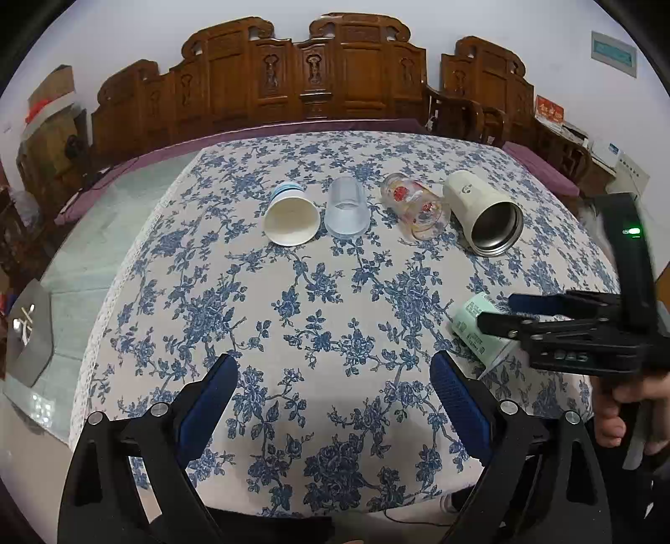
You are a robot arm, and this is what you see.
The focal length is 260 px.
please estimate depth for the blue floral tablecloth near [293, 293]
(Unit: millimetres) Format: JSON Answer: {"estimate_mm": 282}
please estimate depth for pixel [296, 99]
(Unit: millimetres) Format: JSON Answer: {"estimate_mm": 1060}
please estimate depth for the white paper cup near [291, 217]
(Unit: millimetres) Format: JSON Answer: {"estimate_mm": 310}
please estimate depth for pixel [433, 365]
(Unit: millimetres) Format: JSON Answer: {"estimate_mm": 113}
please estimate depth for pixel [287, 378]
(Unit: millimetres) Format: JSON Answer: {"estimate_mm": 220}
